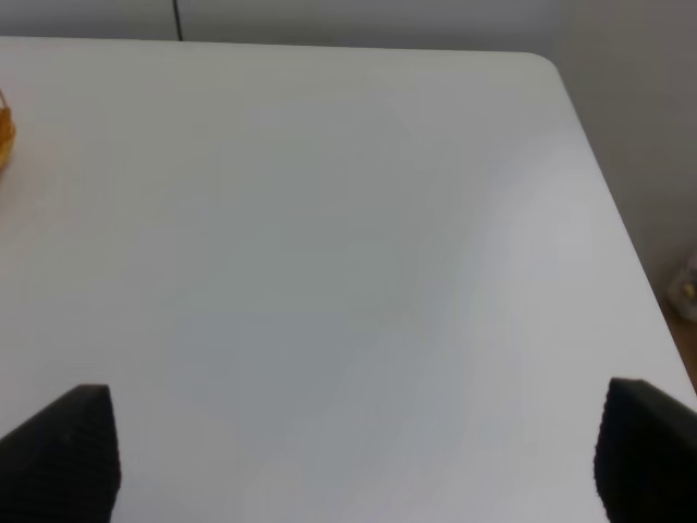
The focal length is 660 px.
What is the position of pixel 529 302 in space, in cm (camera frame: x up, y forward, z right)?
(-3.0, 49.2, 13.2)

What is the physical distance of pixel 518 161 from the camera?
23.28 inches

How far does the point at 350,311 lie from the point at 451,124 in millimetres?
235

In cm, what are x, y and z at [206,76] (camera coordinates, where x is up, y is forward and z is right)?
(17.5, 63.1, -13.7)

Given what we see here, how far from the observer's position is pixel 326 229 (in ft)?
1.71

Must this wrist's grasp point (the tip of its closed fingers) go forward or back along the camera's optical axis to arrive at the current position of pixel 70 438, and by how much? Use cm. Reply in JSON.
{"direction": "back", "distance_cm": 2.1}

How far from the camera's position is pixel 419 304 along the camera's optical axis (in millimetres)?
483

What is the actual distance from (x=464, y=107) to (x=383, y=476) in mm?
374

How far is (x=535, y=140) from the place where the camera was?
613mm

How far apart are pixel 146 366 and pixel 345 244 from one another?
0.17 metres

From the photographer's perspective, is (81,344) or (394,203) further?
(394,203)

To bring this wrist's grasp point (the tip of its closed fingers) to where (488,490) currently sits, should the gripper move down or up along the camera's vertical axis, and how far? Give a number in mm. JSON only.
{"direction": "down", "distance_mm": 107}

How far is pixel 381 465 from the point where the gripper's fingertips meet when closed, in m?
0.30

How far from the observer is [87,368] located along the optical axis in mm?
429

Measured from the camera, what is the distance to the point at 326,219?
0.53 m

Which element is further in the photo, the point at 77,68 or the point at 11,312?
the point at 77,68

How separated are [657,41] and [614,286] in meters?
0.41

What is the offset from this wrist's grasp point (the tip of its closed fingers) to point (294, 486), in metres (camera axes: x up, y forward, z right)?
(-0.102, 0.271, -0.035)

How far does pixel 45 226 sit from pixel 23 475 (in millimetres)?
456

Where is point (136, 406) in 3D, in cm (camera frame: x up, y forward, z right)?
(-9.0, 41.5, -13.3)

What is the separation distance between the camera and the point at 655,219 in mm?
1038

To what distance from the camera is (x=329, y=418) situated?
420 millimetres

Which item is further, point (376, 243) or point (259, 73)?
point (259, 73)

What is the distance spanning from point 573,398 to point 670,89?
21.83 inches

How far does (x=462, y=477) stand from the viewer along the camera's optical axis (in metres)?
0.40
